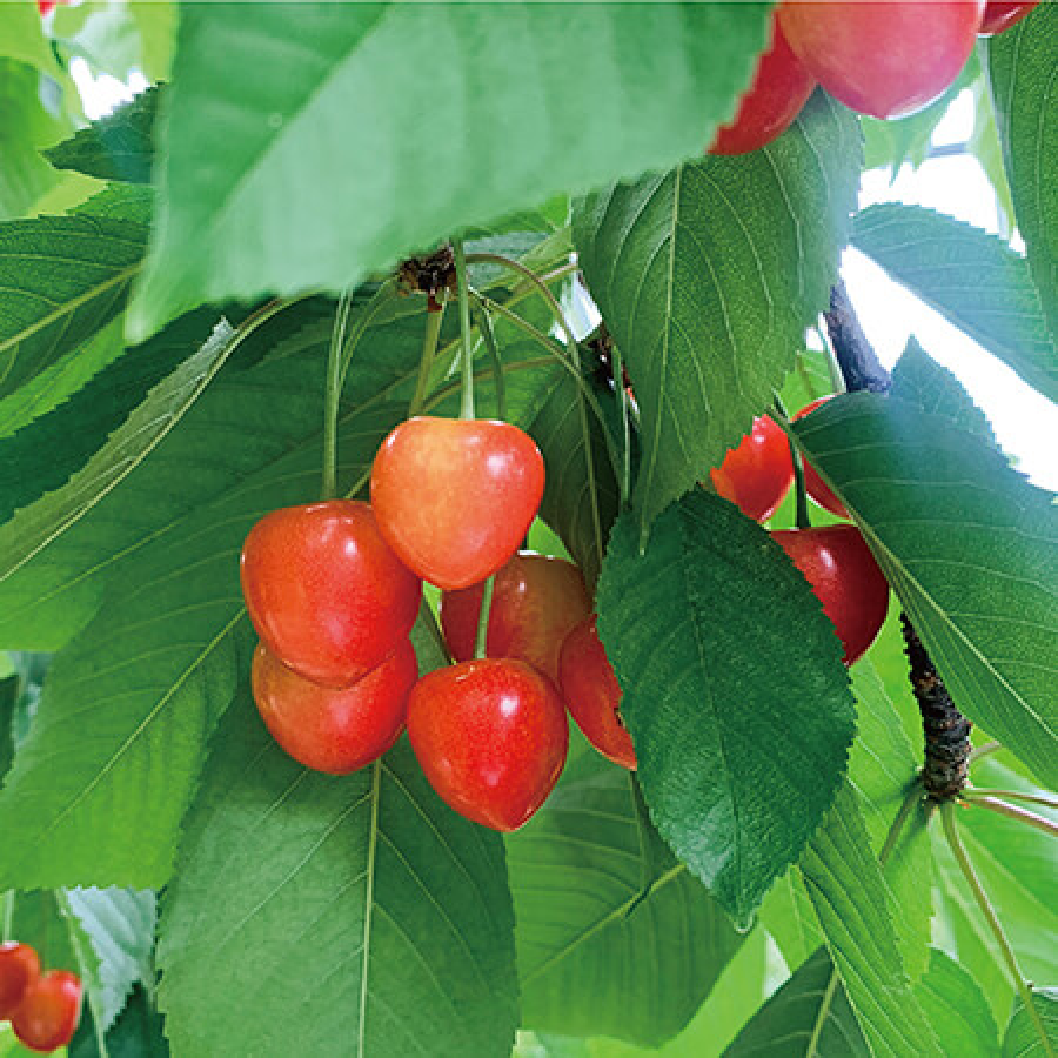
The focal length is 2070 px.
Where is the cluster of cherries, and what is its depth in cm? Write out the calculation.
Pixel: (375, 600)
Opposite edges: (393, 431), (454, 807)
Span in the image = √((454 − 393)² + (807 − 431)²) = 381 px
Actual span ≈ 4.8 cm
Distance from the camera = focal length × actual span / span in the image = 2070 × 4.8 / 381 = 26.1 cm
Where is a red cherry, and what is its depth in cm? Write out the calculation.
Pixel: (327, 591)
Opposite edges: (276, 511), (375, 664)
Span in the image = √((375 − 276)² + (664 − 511)²) = 182 px
Actual span ≈ 2.3 cm
Distance from the camera = focal length × actual span / span in the image = 2070 × 2.3 / 182 = 26.2 cm
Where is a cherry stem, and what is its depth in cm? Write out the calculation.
Pixel: (335, 398)
Opposite edges: (325, 499), (346, 290)
Span in the image = √((346 − 325)² + (499 − 290)²) = 210 px
Actual span ≈ 2.8 cm
Distance from the camera = focal length × actual span / span in the image = 2070 × 2.8 / 210 = 27.6 cm
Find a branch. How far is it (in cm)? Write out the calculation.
Pixel: (854, 346)
Opposite edges: (831, 288), (873, 391)
Span in the image = √((873 − 831)² + (391 − 288)²) = 111 px
Actual span ≈ 1.8 cm
Distance from the camera = focal length × actual span / span in the image = 2070 × 1.8 / 111 = 33.6 cm
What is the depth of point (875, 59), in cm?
19.2
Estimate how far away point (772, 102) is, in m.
0.209
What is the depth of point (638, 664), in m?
0.263
